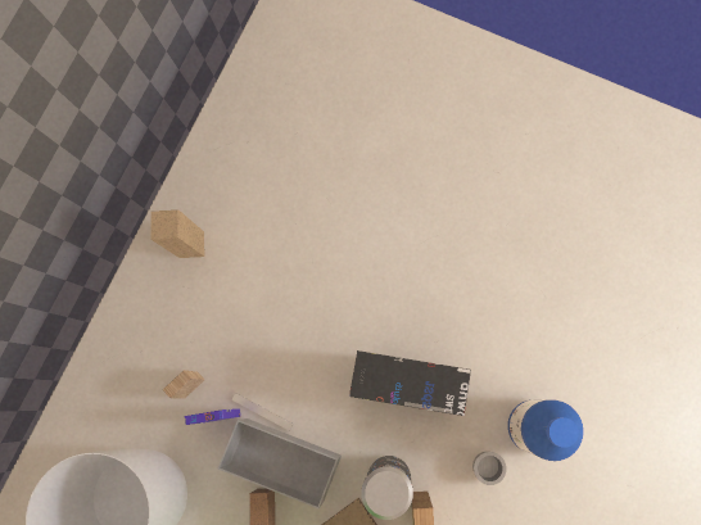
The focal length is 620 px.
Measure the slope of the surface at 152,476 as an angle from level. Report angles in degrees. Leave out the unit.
89
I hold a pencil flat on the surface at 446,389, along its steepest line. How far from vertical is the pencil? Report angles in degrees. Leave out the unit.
90
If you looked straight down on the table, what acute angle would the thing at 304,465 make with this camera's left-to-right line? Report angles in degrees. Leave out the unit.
22
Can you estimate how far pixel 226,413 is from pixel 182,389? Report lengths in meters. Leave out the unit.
0.069
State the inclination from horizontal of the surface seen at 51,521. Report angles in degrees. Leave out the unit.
89
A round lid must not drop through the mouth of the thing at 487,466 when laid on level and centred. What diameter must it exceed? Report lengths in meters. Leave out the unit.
0.030
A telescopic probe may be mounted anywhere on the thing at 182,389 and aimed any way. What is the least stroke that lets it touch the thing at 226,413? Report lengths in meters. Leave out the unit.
0.033
